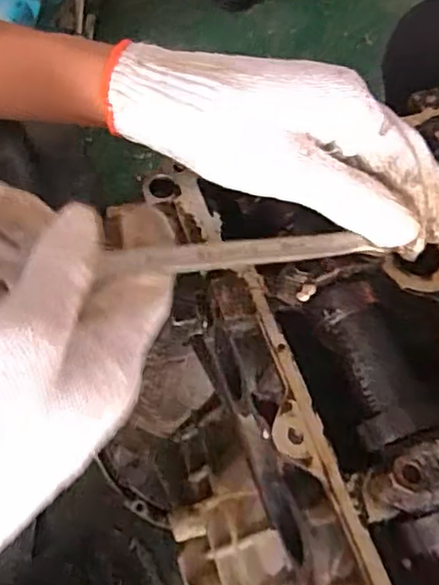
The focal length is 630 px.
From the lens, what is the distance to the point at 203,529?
56.0 cm

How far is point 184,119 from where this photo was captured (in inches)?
10.07

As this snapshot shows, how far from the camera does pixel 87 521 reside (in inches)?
30.06

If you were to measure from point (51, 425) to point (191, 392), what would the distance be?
33.6 cm

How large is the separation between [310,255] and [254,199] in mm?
55

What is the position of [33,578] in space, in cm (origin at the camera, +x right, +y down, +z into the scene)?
(-20.2, 29.1, 72.4)

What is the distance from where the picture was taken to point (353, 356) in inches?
11.56

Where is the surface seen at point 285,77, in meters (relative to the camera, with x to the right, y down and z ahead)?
(0.028, -0.090, 0.256)

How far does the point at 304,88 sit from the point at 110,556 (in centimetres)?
64.1

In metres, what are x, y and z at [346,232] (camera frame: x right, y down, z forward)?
(0.054, -0.029, 0.285)

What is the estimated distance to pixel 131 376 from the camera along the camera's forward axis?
22.9 cm

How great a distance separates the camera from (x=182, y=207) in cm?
31.8

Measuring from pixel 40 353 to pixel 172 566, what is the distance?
0.64m

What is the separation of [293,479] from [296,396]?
0.06 m

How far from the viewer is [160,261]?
0.26 metres

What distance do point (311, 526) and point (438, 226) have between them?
0.483 ft

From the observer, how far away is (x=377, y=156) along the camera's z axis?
0.896 feet

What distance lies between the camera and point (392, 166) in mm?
275
